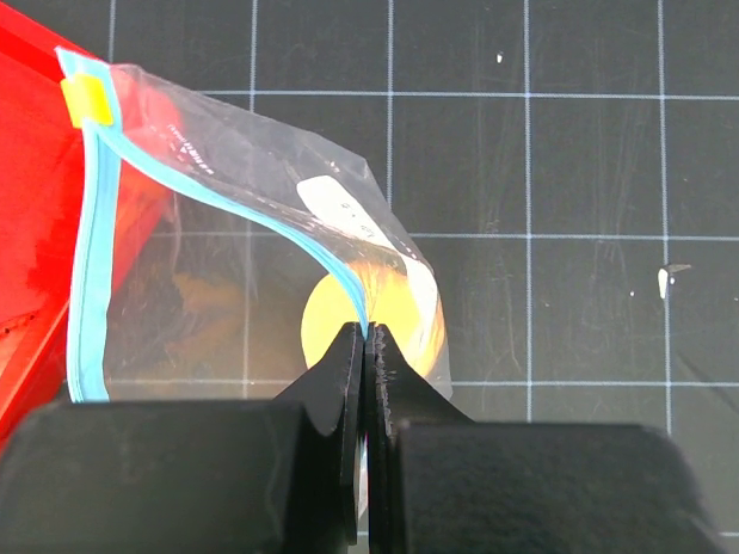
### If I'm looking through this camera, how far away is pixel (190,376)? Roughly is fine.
34 cm.

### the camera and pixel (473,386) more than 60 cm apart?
No.

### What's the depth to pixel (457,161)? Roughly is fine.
35 cm.

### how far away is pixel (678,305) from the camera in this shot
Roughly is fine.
34 cm.

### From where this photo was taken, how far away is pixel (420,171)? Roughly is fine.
35 cm.

